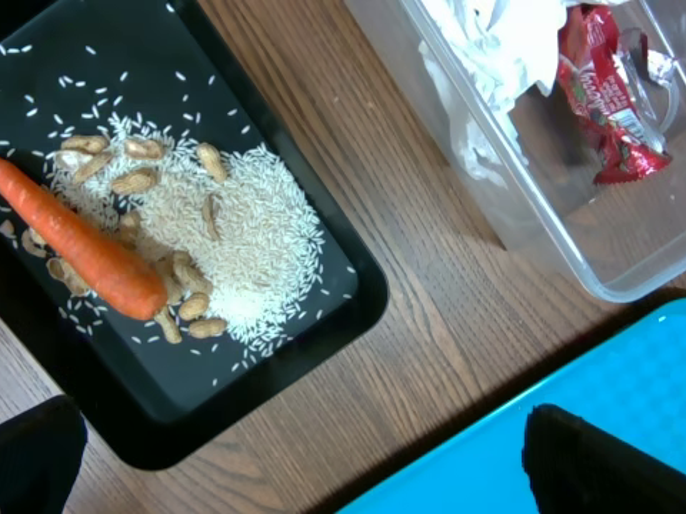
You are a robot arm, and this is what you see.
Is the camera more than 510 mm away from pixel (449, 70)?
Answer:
No
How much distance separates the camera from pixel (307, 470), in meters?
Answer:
The camera is 0.320 m from pixel (307, 470).
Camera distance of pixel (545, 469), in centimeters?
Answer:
I'd estimate 9.1 cm.
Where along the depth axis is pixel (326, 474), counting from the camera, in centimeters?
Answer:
Depth: 32.3 cm.
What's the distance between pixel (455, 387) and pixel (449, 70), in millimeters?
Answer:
Around 212 mm, point to point.
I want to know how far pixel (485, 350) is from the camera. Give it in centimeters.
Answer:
32.7 cm from the camera.
